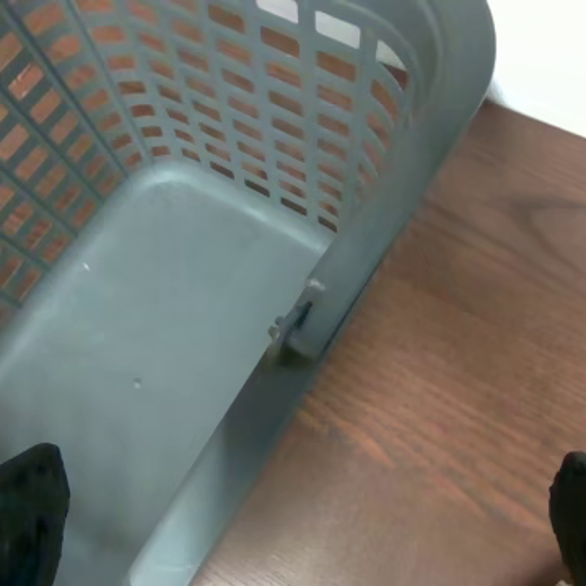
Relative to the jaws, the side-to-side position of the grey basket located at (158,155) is 14 centimeters to the left.
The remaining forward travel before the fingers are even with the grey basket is 39 centimeters.
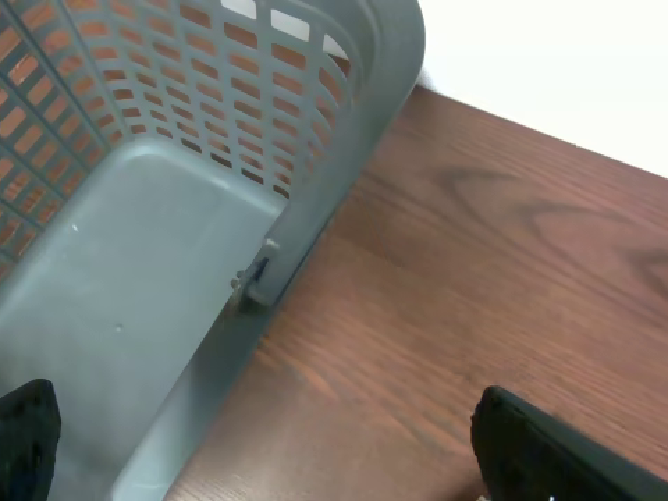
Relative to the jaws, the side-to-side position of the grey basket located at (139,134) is 14 centimeters to the left.
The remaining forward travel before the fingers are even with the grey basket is 39 centimeters.
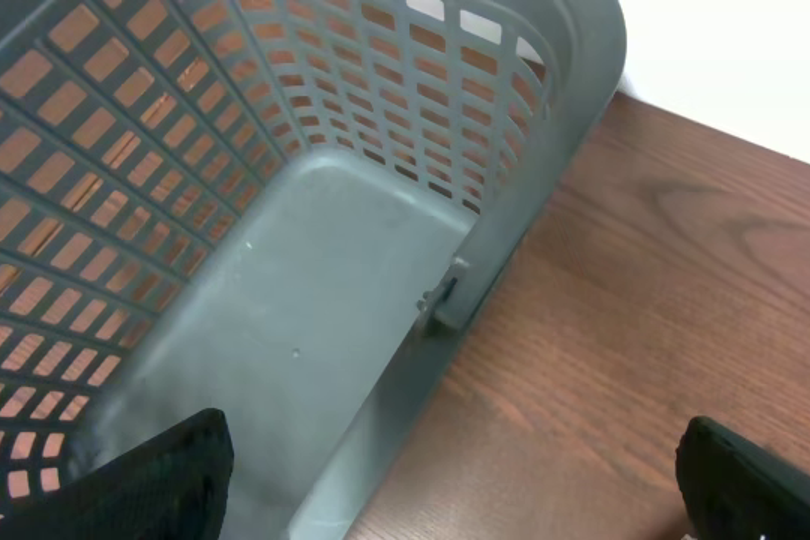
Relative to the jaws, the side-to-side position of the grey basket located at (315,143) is 14 centimeters to the left.
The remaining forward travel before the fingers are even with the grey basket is 39 centimeters.
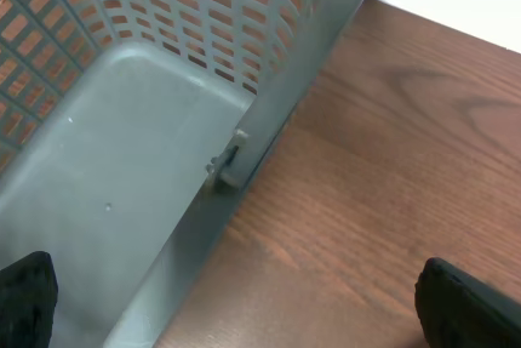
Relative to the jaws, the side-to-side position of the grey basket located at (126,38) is 14 centimeters to the left.
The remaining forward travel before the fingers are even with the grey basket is 39 centimeters.
